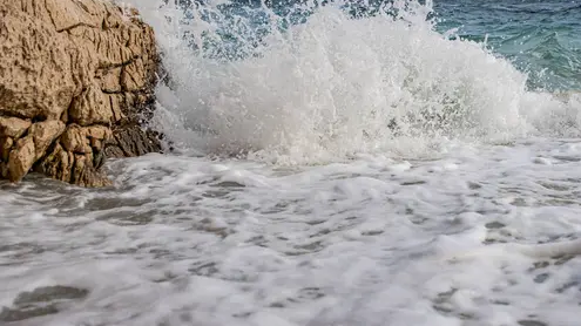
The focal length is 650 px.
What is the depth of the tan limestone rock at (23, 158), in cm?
405.9
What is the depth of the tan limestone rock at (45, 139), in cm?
414.8
